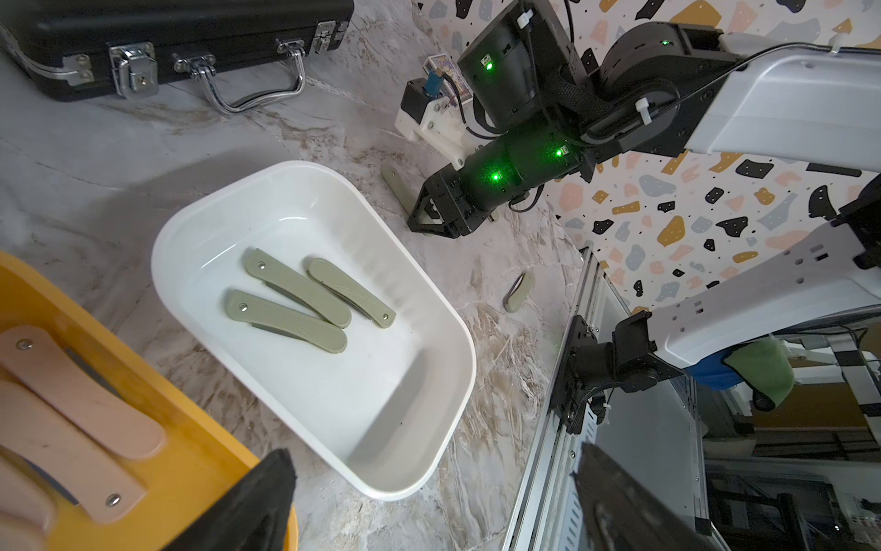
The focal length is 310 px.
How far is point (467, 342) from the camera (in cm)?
30.4
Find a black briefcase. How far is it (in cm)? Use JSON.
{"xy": [90, 48], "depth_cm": 19.9}
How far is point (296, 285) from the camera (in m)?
0.267
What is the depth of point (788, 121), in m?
0.203
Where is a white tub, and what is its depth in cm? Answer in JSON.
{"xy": [371, 402], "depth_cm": 28.9}
